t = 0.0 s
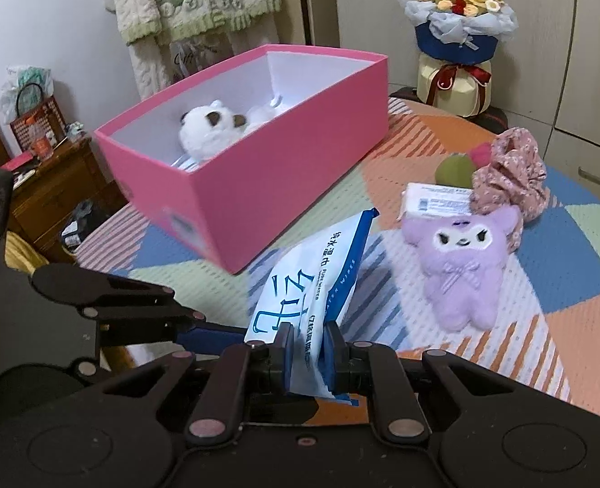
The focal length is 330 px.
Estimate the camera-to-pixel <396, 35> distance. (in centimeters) Maybe 82.9 cm.
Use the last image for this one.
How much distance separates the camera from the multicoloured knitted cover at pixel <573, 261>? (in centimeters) The multicoloured knitted cover at pixel <573, 261> sits about 25.4 cm away.
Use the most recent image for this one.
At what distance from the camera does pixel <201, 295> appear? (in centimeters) It's roughly 27.7 cm from the lens.
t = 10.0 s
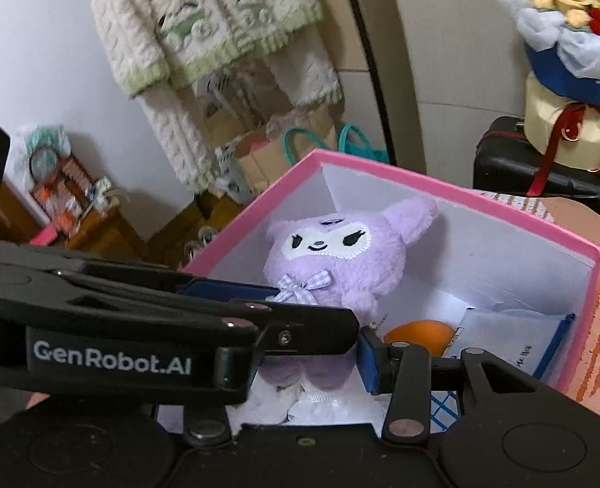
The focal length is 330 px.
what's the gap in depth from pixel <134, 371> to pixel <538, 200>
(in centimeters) About 23.1 cm.
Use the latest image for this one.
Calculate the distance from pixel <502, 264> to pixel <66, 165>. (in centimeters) About 127.7 cm apart.
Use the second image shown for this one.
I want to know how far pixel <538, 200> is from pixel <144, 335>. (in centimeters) 37.1 cm or so.
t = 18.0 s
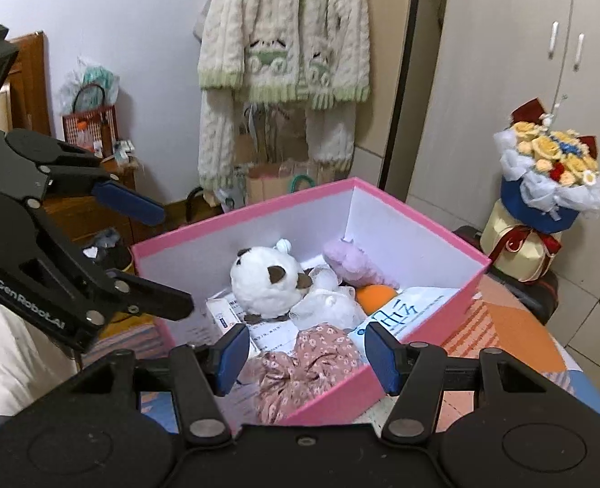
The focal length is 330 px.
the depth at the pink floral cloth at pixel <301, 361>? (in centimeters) About 28.2 cm from the camera.
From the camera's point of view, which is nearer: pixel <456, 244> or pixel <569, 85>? pixel <456, 244>
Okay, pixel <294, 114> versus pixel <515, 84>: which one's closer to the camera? Pixel <515, 84>, I think.
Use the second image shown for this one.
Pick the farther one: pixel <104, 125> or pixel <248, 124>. My answer is pixel <248, 124>.
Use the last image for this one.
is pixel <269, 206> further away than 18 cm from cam Yes
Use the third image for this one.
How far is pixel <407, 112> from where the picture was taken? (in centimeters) Estimated at 109.7 cm.
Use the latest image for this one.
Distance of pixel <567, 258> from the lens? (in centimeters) Roughly 70.9 cm from the viewpoint.
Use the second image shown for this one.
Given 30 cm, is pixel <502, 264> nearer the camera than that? Yes
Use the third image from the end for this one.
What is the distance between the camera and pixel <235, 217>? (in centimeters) Its depth is about 25.6 cm.
